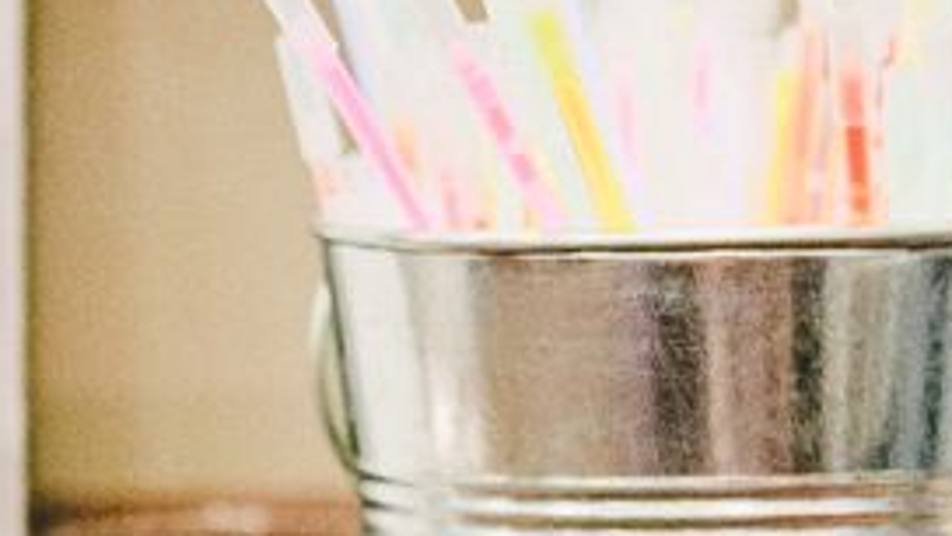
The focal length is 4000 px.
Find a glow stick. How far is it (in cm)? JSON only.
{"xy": [516, 50], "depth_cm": 66.5}
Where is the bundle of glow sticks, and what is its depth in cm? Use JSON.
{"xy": [775, 43], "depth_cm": 71.5}
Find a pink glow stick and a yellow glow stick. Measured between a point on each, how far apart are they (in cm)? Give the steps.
Pink glow stick: pixel (330, 71), depth ≈ 67.3 cm
Yellow glow stick: pixel (579, 120), depth ≈ 66.7 cm
Offset across the image ≈ 4.3 cm
Depth offset = 67.3 − 66.7 = 0.6 cm
Total distance = √(offset across the image² + depth offset²) = √(4.3² + 0.6²) = 4.3 cm
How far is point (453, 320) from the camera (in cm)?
64.9
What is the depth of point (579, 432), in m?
0.642
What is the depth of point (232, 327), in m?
0.846
